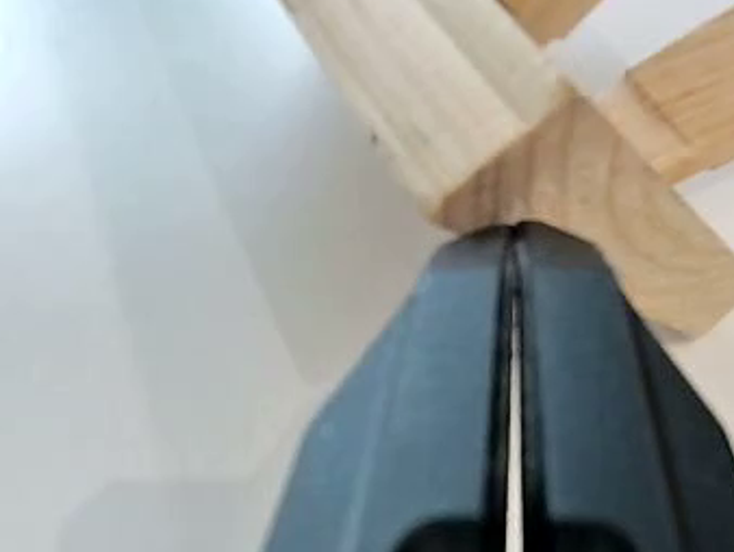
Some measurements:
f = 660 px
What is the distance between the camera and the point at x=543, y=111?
About 3.4 in
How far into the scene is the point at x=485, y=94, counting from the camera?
About 3.7 in
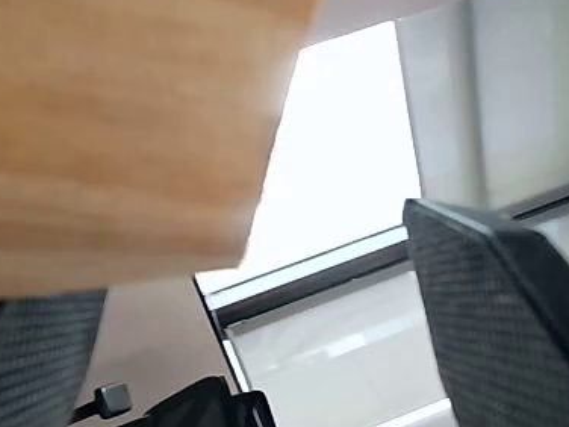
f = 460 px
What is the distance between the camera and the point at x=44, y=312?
About 2.7 in
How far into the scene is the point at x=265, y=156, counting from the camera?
About 2.6 in
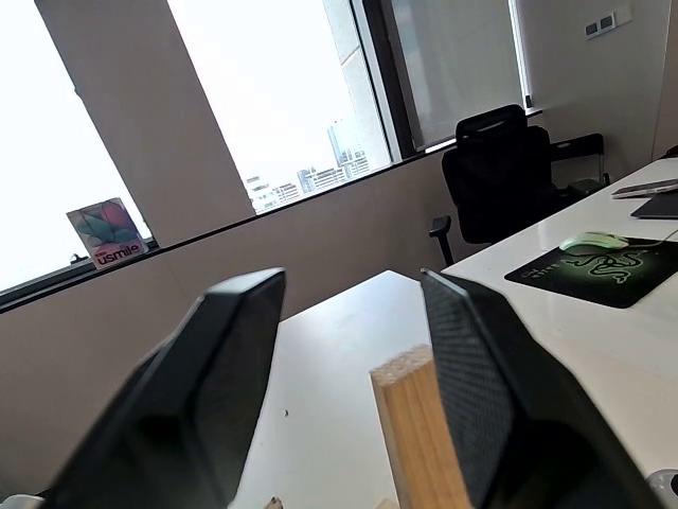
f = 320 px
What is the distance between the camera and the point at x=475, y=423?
About 2.7 in
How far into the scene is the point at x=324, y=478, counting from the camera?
About 15.7 in
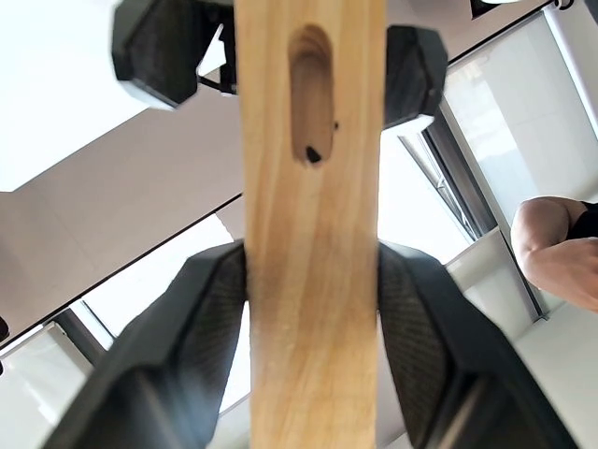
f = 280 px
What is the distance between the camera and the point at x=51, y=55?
About 15.9 in
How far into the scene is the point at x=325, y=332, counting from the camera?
About 3.4 in
